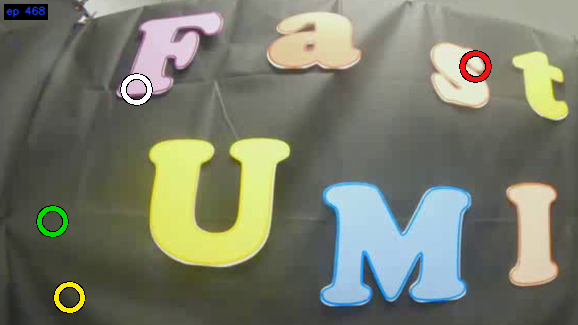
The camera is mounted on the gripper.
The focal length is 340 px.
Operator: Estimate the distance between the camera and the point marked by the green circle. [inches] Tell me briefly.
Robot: Roughly 30.1 inches from the viewpoint.
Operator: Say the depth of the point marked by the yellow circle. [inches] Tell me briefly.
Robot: Maybe 27.4 inches.
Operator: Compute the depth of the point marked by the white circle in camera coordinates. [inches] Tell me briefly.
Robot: Around 35.0 inches.
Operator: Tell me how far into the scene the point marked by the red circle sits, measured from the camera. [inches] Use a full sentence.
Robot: The camera is 31.6 inches from the point marked by the red circle.
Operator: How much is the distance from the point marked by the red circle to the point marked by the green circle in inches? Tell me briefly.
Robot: Roughly 51.3 inches.
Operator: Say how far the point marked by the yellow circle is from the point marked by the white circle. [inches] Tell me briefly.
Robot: Approximately 27.2 inches.
